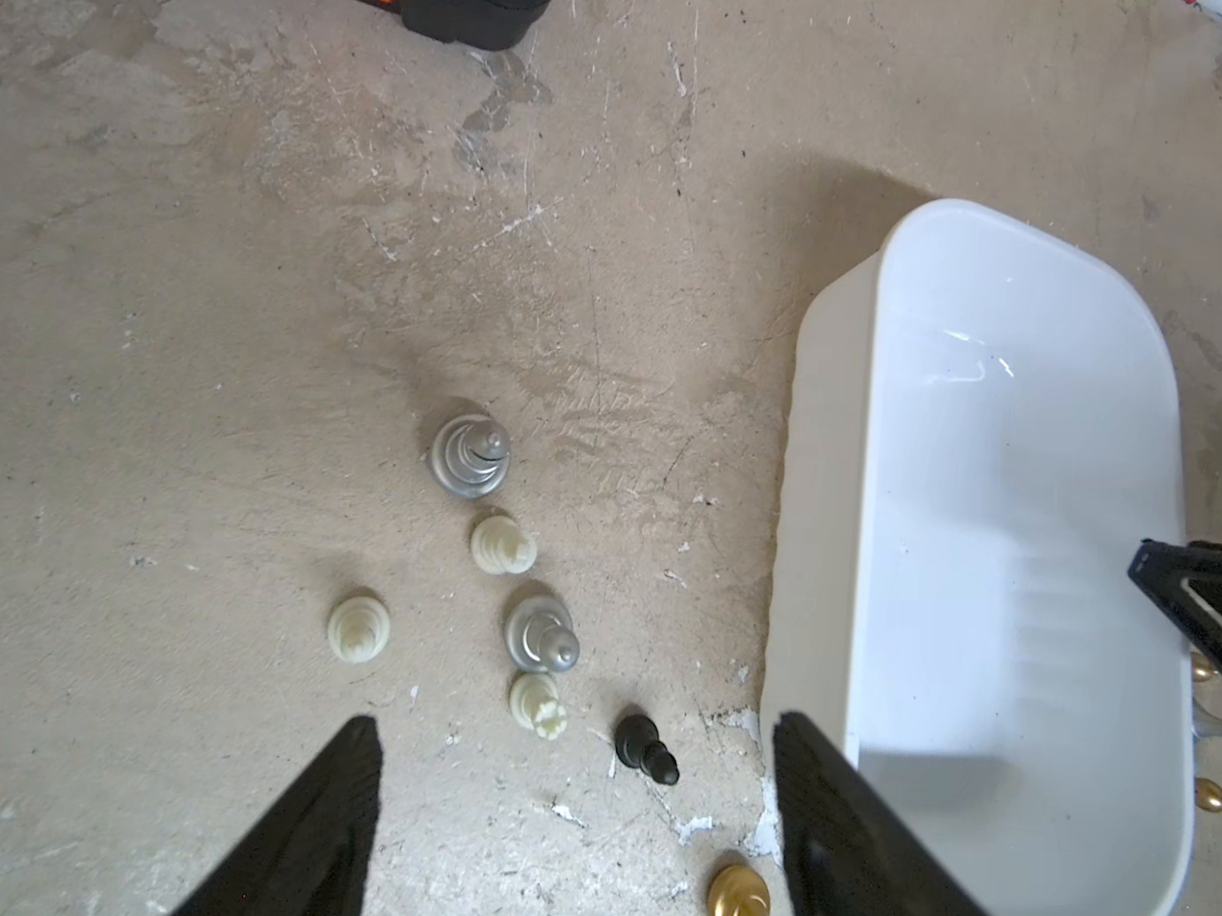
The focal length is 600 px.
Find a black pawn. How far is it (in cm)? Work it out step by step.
Position in the image: (641, 748)
Edges: (624, 719), (660, 783)
Size in the image = sqrt((660 - 624)**2 + (783 - 719)**2) = 73 px
Actual size ~ 2.6 cm
Depth = focal length * actual size / size in the image = 600 * 2.6 / 73 = 21.4 cm
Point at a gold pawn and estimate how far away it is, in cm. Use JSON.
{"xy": [741, 906], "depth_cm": 21.9}
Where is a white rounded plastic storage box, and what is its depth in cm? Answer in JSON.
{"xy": [971, 649], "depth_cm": 28.1}
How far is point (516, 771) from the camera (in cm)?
21.4
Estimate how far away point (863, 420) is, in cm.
20.2
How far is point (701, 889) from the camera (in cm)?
22.7
